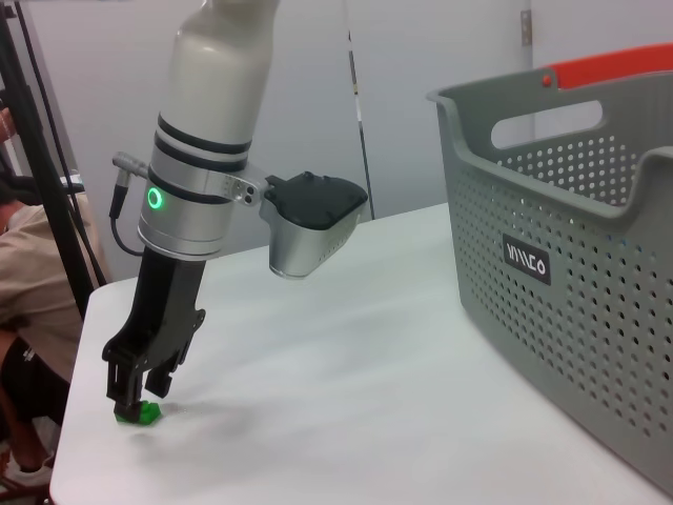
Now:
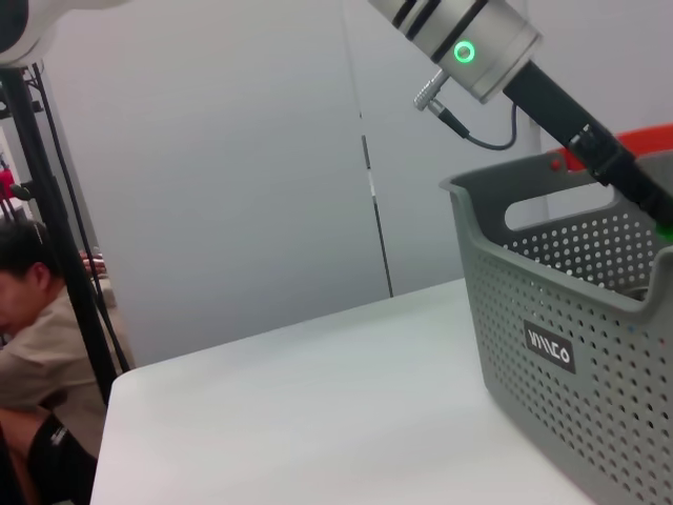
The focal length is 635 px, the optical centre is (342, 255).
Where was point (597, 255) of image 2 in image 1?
[581, 177]
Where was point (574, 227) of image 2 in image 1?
[560, 148]
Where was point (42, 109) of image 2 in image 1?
[14, 14]
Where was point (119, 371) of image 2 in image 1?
[96, 287]
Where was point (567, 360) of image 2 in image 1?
[543, 272]
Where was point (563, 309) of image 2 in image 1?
[542, 221]
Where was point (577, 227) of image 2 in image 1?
[563, 148]
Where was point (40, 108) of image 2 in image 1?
[12, 14]
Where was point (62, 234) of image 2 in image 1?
[37, 145]
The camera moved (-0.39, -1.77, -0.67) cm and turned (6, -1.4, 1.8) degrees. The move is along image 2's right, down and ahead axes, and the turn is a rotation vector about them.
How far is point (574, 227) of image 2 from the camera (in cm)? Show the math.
In image 1: (560, 148)
Lens distortion: small
Corrected for the turn = (560, 148) rotated by (-6, 1.4, -1.8) degrees = (572, 208)
Shift in y = 208 - 227 = -19 px
Pixels from centre = 208 - 255 = -47 px
Depth = (focal length * move down - pixels from centre * move ahead) / shift = (635 * (-1.77) - (-47) * (-0.67)) / (-19) = (-1123.95 - 31.49) / (-19) = -1155.44 / (-19) = 60.8 cm
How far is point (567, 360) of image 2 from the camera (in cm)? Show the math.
In image 1: (543, 272)
Lens distortion: small
Corrected for the turn = (543, 272) rotated by (-6, 1.4, -1.8) degrees = (563, 333)
Shift in y = 333 - 360 = -27 px
Pixels from centre = 333 - 255 = 78 px
Depth = (focal length * move down - pixels from centre * move ahead) / shift = (635 * (-1.77) - 78 * (-0.67)) / (-27) = (-1123.95 - (-52.26)) / (-27) = -1071.69 / (-27) = 39.7 cm
